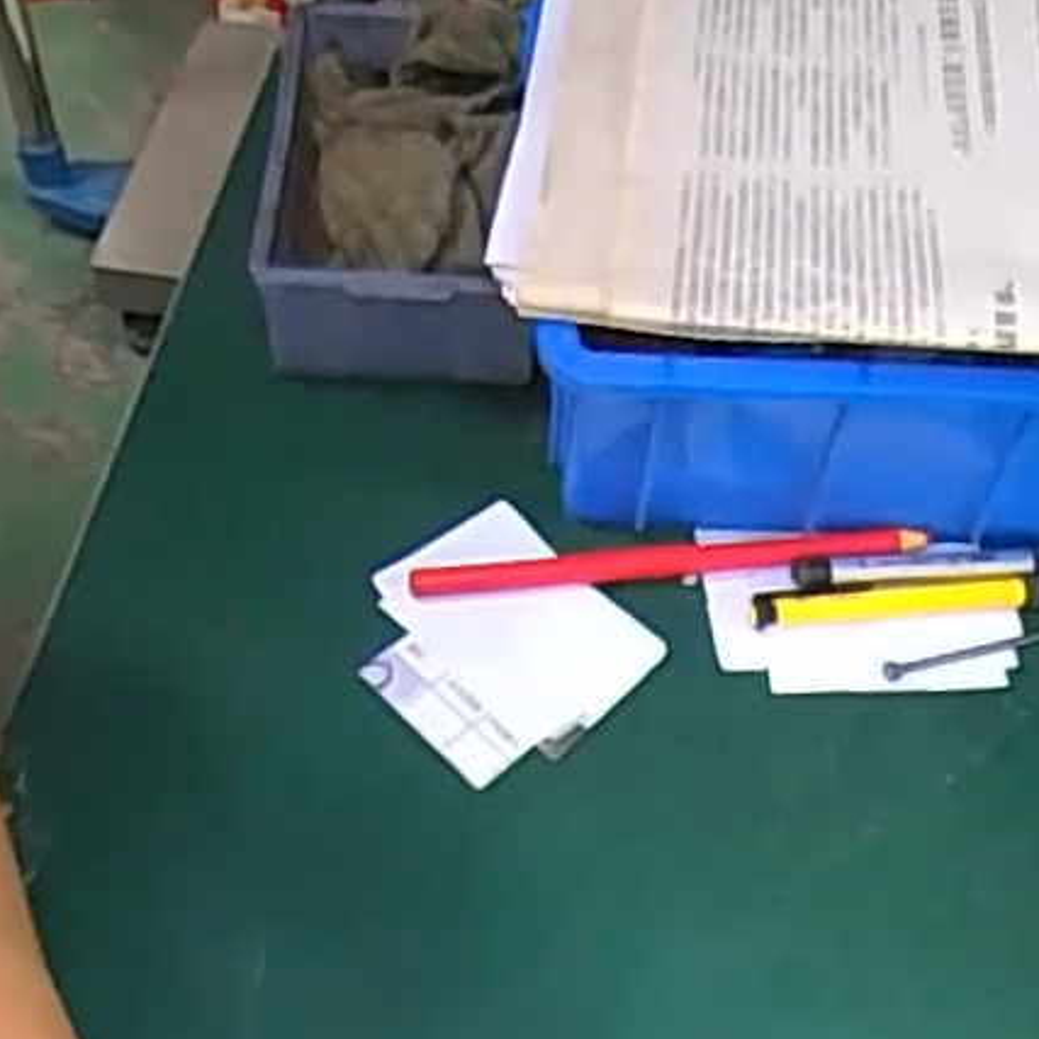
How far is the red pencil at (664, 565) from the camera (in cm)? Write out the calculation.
Edges: (405, 582), (927, 542)
Actual span across the line of sight ≈ 16.6 cm
Span in the image = √((927 - 405)² + (582 - 542)²) = 524 px
Focal length ≈ 1500 px
Depth = focal length · actual span / span in the image = 1500 · 16.6 / 524 = 47.5 cm
